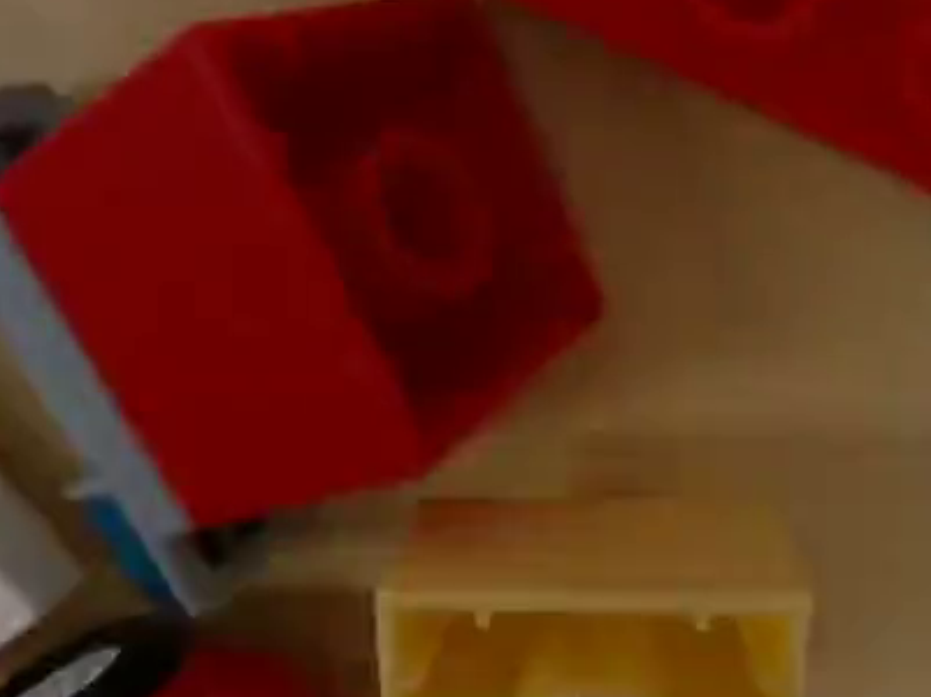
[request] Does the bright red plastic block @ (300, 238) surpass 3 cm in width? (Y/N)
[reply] Y.
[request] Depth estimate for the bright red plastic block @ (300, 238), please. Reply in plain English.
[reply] That's 6.4 cm.
